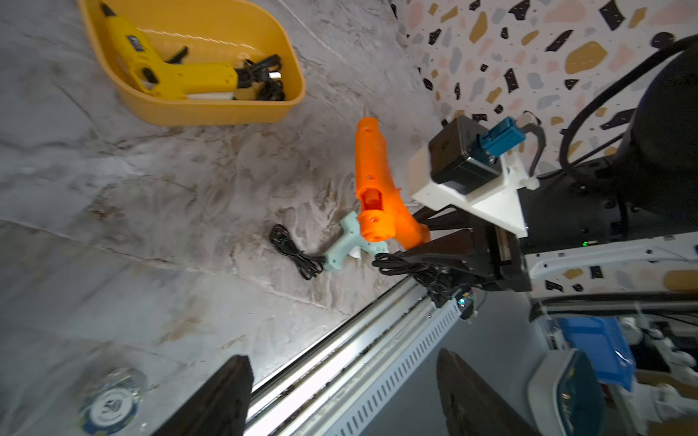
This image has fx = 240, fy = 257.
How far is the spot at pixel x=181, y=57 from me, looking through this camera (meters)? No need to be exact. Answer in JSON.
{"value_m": 0.32}
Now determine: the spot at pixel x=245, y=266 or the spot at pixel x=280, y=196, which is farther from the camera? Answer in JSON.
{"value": "spot at pixel x=280, y=196"}
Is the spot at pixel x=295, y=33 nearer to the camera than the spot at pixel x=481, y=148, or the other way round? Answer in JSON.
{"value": "spot at pixel x=481, y=148"}
